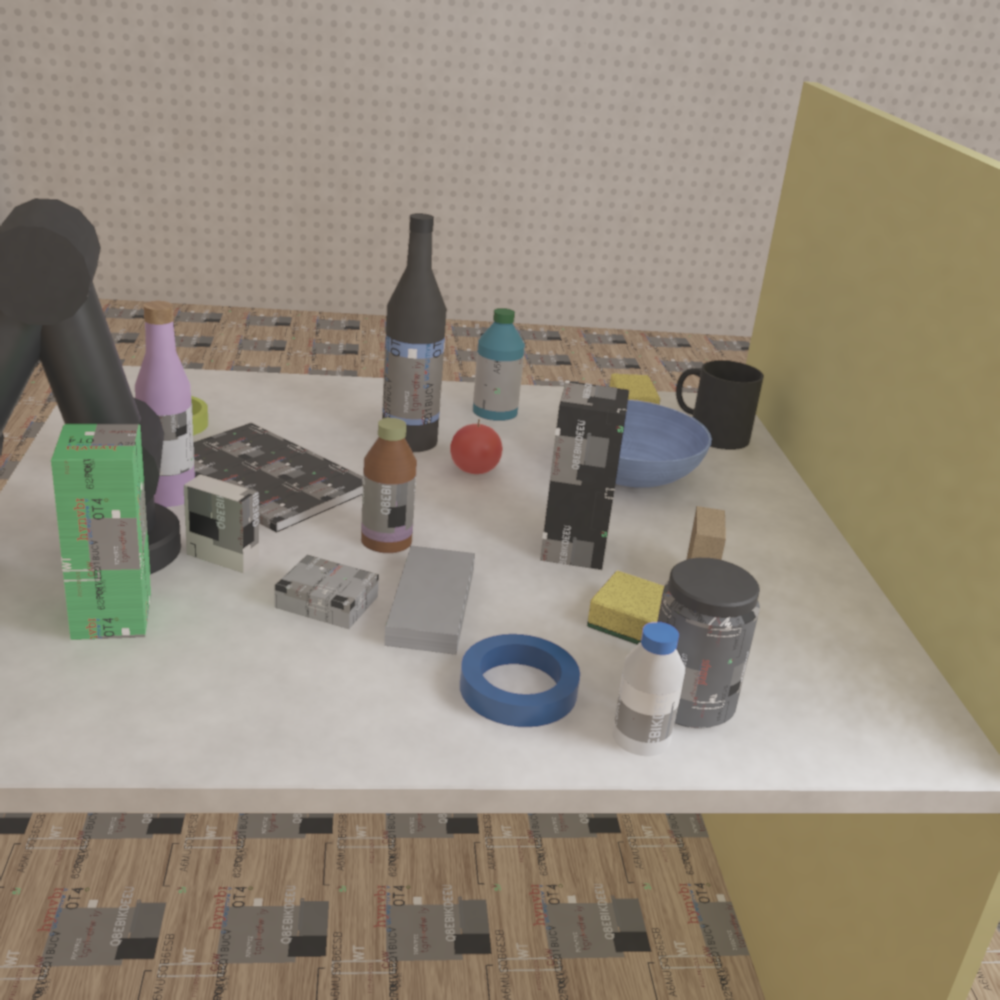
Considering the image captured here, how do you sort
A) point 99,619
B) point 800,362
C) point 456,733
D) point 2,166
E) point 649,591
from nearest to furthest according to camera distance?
point 456,733 → point 99,619 → point 649,591 → point 800,362 → point 2,166

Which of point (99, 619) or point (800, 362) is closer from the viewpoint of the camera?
point (99, 619)

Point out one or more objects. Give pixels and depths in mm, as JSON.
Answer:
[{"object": "bottle", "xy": [167, 401], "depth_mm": 1229}]

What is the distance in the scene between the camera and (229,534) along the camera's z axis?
116.3 centimetres

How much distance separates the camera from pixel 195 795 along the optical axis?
902 millimetres

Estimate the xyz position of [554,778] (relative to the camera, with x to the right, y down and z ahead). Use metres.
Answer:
(0.046, 0.234, 0.943)

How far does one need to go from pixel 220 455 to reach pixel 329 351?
89.86 inches

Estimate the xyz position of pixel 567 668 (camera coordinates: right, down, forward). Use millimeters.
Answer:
(63, 156, 1041)

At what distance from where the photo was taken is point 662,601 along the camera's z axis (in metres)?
1.00

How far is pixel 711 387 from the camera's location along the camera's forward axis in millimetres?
1538

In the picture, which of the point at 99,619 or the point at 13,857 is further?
the point at 13,857

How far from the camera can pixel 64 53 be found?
3.49 meters

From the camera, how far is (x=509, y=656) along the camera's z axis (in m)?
1.07

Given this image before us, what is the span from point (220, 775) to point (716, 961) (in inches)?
39.23

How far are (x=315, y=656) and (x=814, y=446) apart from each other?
0.74 metres

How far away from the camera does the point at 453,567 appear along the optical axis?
1180 mm

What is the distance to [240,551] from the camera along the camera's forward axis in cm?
116.6

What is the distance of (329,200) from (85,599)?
2.96 m
